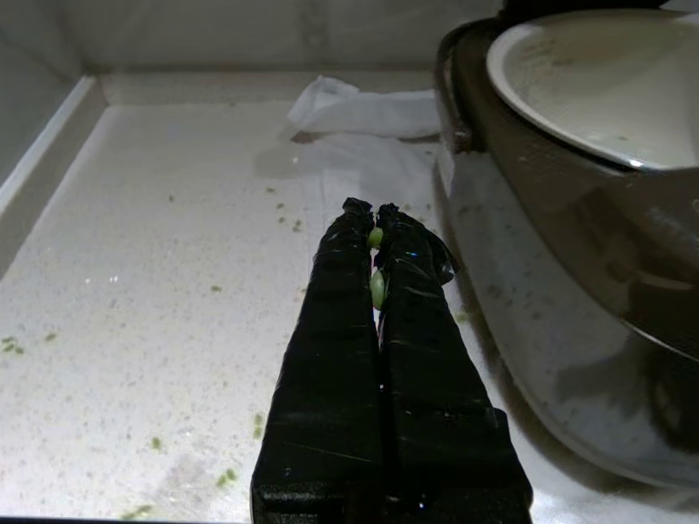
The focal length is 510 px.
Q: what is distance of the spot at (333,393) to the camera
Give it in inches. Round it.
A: 3
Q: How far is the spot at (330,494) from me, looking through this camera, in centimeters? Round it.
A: 7
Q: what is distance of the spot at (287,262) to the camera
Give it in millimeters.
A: 452
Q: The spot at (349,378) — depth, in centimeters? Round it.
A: 8
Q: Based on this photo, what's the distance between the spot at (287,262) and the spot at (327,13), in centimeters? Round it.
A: 35
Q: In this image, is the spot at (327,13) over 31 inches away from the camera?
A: no
